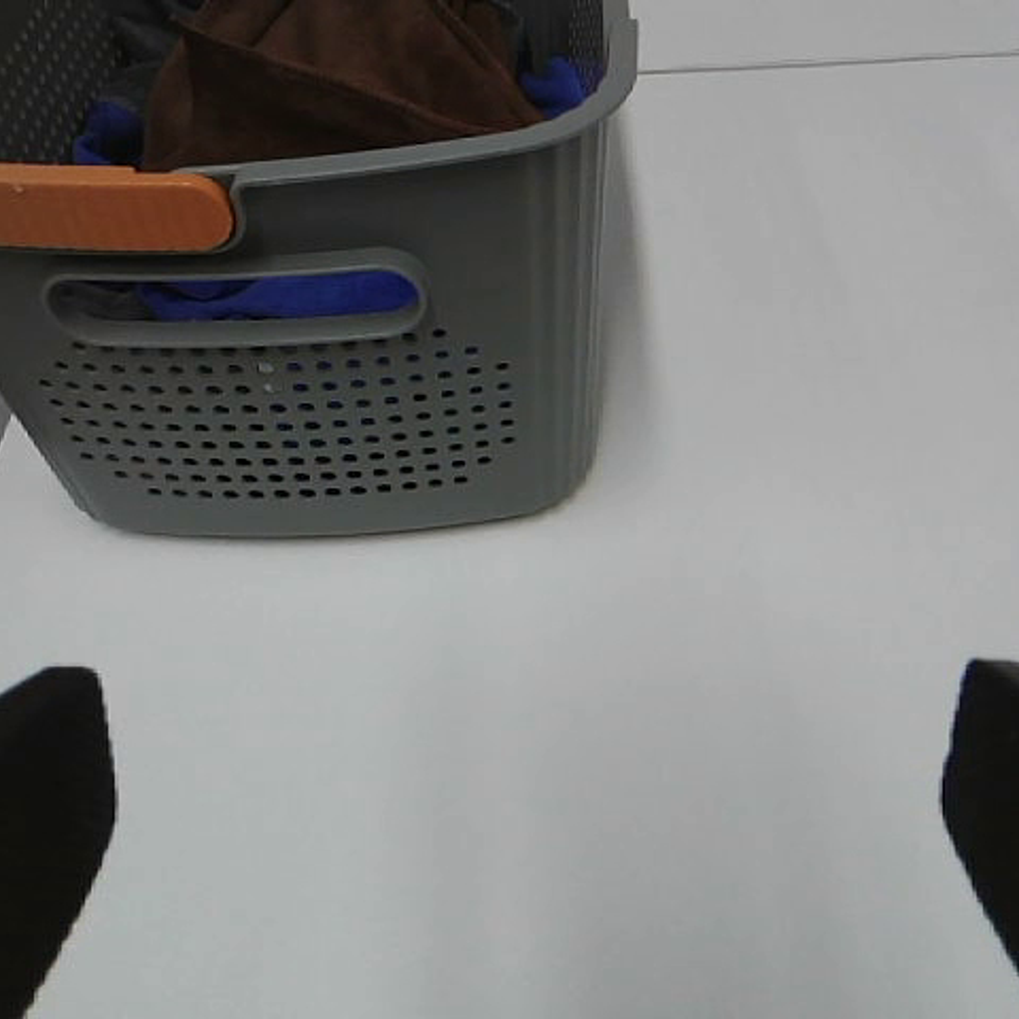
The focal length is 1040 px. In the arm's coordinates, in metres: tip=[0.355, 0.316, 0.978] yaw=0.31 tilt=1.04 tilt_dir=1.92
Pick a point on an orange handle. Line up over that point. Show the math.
Orange handle: at (37, 206)
Going straight down, the gripper lands: below the picture
Gap right in the picture ≈ -0.144 m
Gap up in the picture ≈ 0.196 m
Picture right, in the arm's axes = (cos(yaw), sin(yaw)) = (cos(0.31), sin(0.31)) = (0.952, 0.305)
Picture up, in the arm's axes = (-sin(yaw), cos(yaw)) = (-0.305, 0.952)
Move = gap right × picture right + gap up × picture up = -0.144 × (0.952, 0.305) + 0.196 × (-0.305, 0.952) = (-0.197, 0.143) m
Goal = tip + move = (0.355, 0.316) + (-0.197, 0.143) = (0.158, 0.459) m
Distance to move = √((-0.197)² + 0.143²) = 0.243 m
Lined up before the move (within 0.02 m)? 0.243 ≥ 0.02, so no
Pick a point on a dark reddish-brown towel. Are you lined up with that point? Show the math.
Dark reddish-brown towel: at (334, 81)
Going straight down, the gripper lands: below the picture
Gap right in the picture ≈ -0.087 m
Gap up in the picture ≈ 0.346 m
Picture right, in the arm's axes = (cos(yaw), sin(yaw)) = (cos(0.31), sin(0.31)) = (0.952, 0.305)
Picture up, in the arm's axes = (-sin(yaw), cos(yaw)) = (-0.305, 0.952)
Move = gap right × picture right + gap up × picture up = -0.087 × (0.952, 0.305) + 0.346 × (-0.305, 0.952) = (-0.188, 0.303) m
Goal = tip + move = (0.355, 0.316) + (-0.188, 0.303) = (0.167, 0.619) m
Distance to move = √((-0.188)² + 0.303²) = 0.357 m
Lined up (within 0.02 m)? 0.357 ≥ 0.02, so no
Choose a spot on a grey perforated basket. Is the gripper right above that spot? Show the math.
Grey perforated basket: at (334, 406)
Going straight down, the gripper lands: below the picture
Gap right in the picture ≈ -0.079 m
Gap up in the picture ≈ 0.205 m
Picture right, in the arm's axes = (cos(yaw), sin(yaw)) = (cos(0.31), sin(0.31)) = (0.952, 0.305)
Picture up, in the arm's axes = (-sin(yaw), cos(yaw)) = (-0.305, 0.952)
Move = gap right × picture right + gap up × picture up = -0.079 × (0.952, 0.305) + 0.205 × (-0.305, 0.952) = (-0.138, 0.171) m
Goal = tip + move = (0.355, 0.316) + (-0.138, 0.171) = (0.217, 0.487) m
Distance to move = √((-0.138)² + 0.171²) = 0.220 m
Lined up (within 0.02 m)? 0.220 ≥ 0.02, so no
